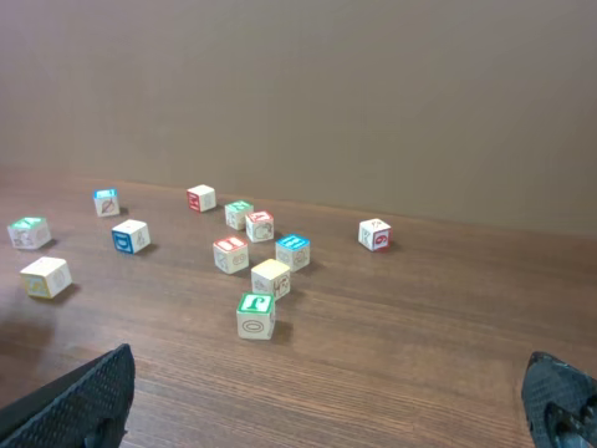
Sideways, where's the yellow-faced cube seen at (47, 274) compared to the fingertips? No need to be exact.
=> Left by 29cm
How far to the left or right of where the gripper is pointing is the red-faced cube seen at (373, 229)? No need to be exact.
=> Right by 5cm
Robot, how far forward along the gripper's axis is the yellow-faced cube seen at (47, 274) from your fingertips? No need to be exact.
=> 27cm
What depth would a depth sensor at the camera report for the red-faced cube seen at (373, 229)? No need to be exact.
=> 52cm
